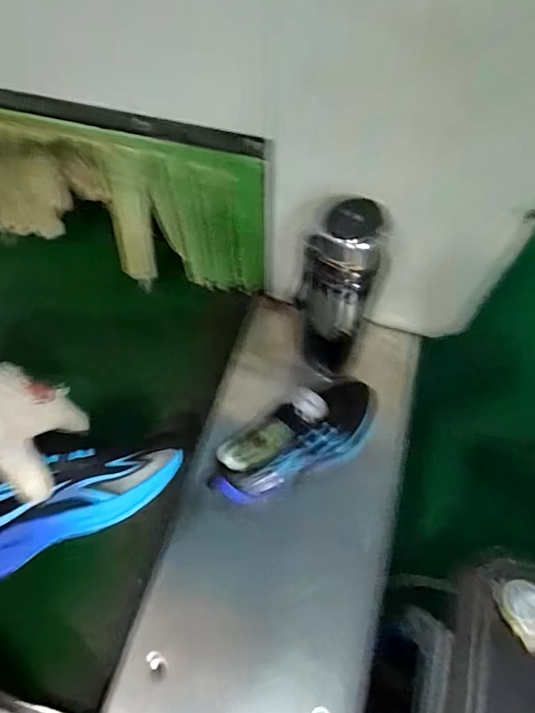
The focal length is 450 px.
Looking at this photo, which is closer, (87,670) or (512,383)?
(87,670)

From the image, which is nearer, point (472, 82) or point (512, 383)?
point (472, 82)

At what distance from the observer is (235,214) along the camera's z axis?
1.866 feet

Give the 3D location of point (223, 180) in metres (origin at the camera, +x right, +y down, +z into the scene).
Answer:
(-0.052, -0.206, 0.529)

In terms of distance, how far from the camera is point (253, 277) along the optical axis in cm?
63.9

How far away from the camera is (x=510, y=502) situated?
115.3 cm

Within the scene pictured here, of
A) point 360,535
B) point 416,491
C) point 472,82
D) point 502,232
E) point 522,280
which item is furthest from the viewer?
point 416,491

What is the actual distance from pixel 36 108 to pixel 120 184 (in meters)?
0.117

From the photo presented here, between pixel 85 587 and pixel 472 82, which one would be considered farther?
pixel 85 587

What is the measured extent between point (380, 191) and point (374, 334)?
22.2 cm

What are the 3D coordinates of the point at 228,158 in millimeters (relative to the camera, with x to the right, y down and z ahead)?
(-43, -219, 499)

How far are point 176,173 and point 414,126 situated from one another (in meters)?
0.278

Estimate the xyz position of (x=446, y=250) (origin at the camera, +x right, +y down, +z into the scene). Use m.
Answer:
(0.197, -0.117, 0.497)

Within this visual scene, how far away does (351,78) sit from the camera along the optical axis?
37.6 cm

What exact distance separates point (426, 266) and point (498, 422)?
805mm

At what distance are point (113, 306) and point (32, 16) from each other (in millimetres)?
363

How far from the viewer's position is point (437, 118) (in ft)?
1.314

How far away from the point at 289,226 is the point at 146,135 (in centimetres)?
18.9

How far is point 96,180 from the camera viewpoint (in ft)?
1.980

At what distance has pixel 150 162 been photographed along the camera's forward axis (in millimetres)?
539

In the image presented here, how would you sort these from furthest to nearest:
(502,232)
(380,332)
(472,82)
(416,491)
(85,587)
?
(416,491)
(380,332)
(85,587)
(502,232)
(472,82)

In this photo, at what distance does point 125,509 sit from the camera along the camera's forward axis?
0.425m

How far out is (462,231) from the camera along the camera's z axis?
474mm
